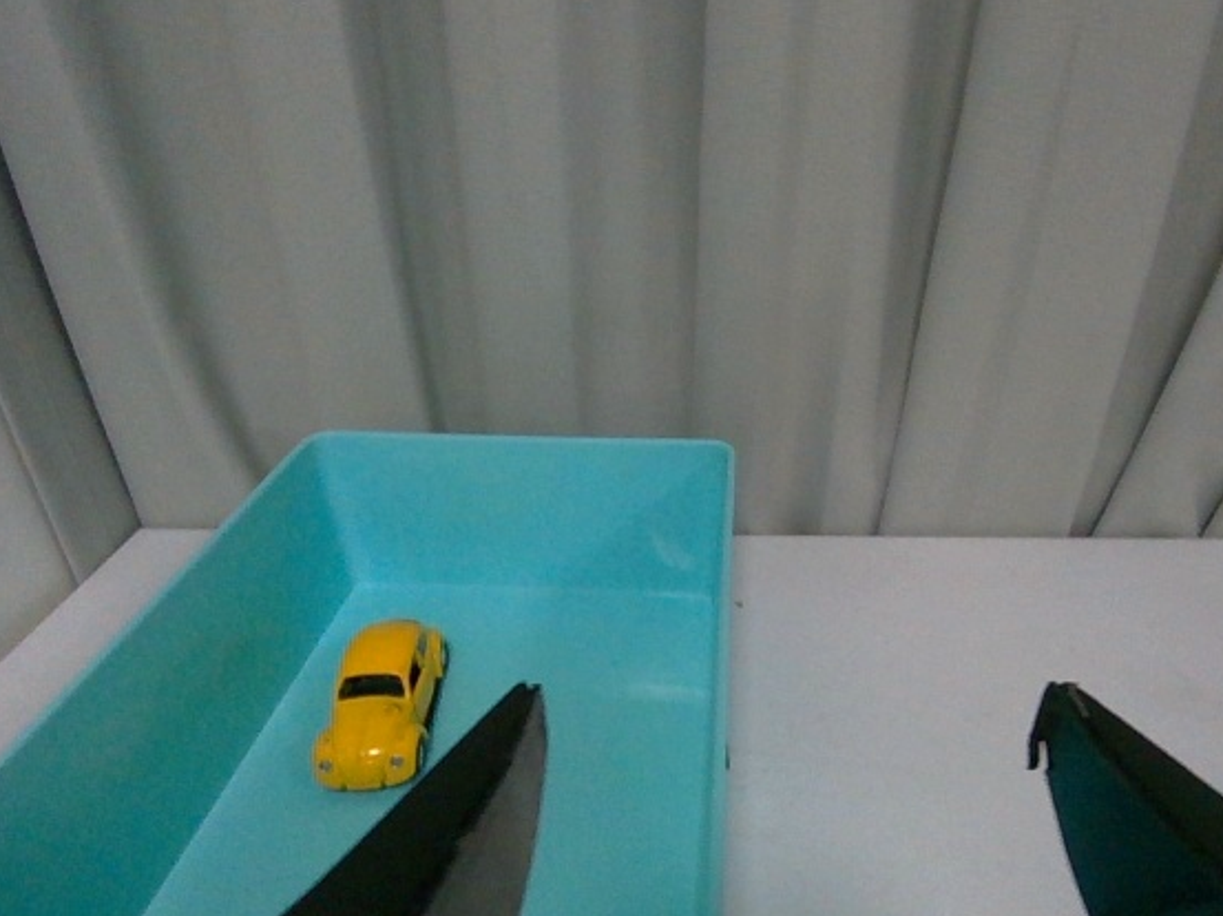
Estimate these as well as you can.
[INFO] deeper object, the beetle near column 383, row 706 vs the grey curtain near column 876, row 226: The grey curtain.
